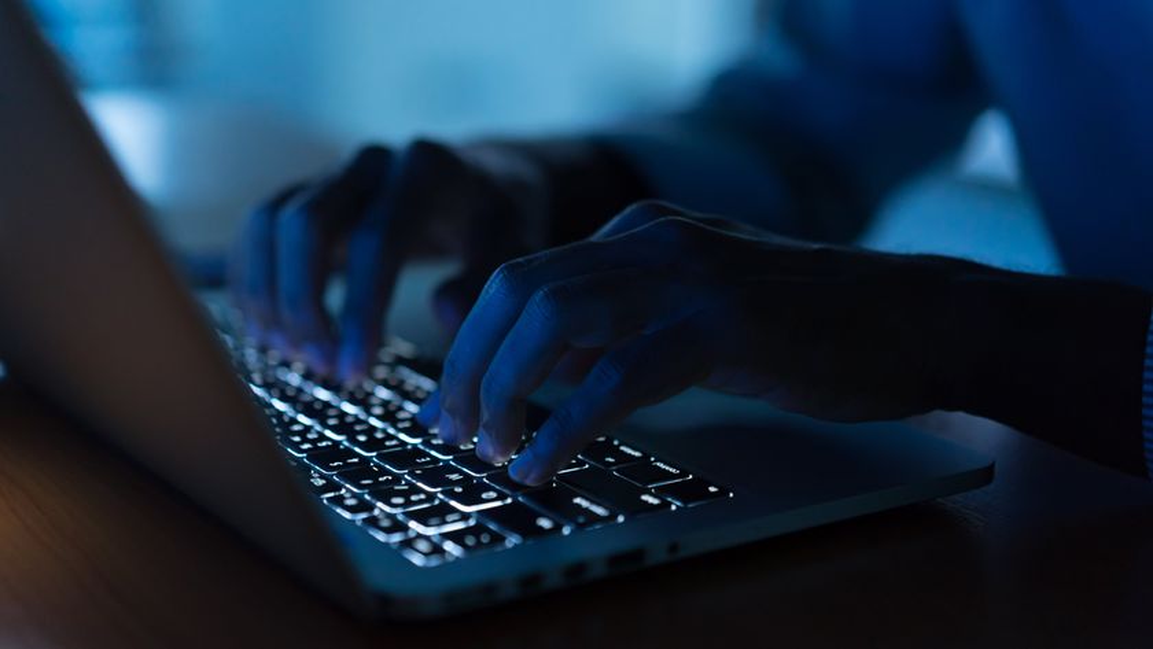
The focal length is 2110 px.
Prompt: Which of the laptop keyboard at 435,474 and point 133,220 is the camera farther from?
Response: The laptop keyboard at 435,474.

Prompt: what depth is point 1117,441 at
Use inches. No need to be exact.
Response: 33 in.

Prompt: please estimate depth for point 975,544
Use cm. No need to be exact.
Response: 75 cm.

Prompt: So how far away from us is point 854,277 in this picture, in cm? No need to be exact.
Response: 85 cm.

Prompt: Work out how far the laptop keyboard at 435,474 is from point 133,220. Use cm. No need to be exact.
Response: 18 cm.

